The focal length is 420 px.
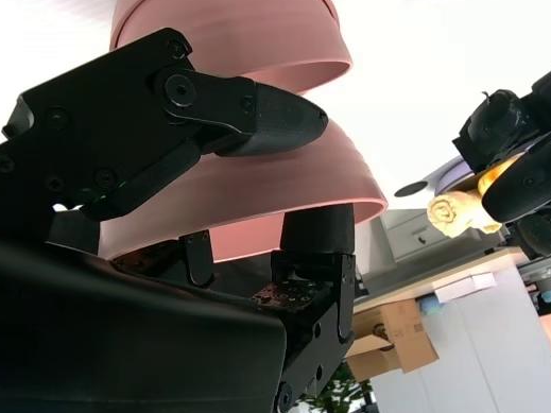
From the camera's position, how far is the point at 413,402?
206.0 centimetres

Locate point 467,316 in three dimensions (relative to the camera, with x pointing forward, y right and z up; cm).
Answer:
(192.1, 91.1, -52.4)

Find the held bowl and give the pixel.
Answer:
(264,186)

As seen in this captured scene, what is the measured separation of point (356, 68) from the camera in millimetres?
363

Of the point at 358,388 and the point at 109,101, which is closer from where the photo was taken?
the point at 109,101

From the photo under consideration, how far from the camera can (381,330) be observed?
6.124ft

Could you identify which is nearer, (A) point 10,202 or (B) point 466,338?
(A) point 10,202

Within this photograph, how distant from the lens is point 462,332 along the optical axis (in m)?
1.929

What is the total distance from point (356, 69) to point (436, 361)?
78.62 inches

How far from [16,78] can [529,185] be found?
312mm

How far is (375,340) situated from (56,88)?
1933 mm

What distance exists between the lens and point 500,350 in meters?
1.806

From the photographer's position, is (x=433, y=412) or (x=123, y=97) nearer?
(x=123, y=97)

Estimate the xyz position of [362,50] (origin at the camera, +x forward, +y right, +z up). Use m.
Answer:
(0.342, 0.071, 0.128)

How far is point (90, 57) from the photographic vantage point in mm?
277

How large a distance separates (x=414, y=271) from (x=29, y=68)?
5.885 ft

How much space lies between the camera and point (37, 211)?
7.0 cm

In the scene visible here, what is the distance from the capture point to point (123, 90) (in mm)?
80
